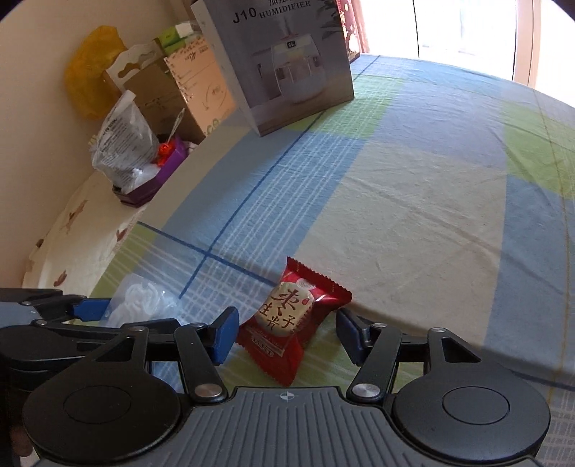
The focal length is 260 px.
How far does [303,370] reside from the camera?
15.1cm

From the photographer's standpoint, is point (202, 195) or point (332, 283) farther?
point (202, 195)

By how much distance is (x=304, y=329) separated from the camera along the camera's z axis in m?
0.138

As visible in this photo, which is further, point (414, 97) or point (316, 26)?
point (414, 97)

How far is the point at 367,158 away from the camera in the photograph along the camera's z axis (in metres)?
0.236

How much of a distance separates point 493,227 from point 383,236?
9.3 cm

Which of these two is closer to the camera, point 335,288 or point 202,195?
point 335,288

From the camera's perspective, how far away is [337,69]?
0.860ft

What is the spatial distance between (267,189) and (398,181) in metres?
0.119

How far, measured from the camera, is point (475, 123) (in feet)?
0.748

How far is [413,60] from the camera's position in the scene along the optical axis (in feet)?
1.138

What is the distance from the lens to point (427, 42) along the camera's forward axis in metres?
0.946

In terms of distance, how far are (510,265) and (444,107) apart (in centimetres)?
22.0

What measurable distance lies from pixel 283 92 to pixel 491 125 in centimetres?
24.8

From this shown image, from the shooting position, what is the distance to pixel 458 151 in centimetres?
21.2

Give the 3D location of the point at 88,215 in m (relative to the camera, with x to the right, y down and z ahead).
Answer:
(-0.862, -0.146, 0.936)

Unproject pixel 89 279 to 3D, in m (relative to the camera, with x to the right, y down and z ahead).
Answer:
(-0.642, 0.100, 0.700)
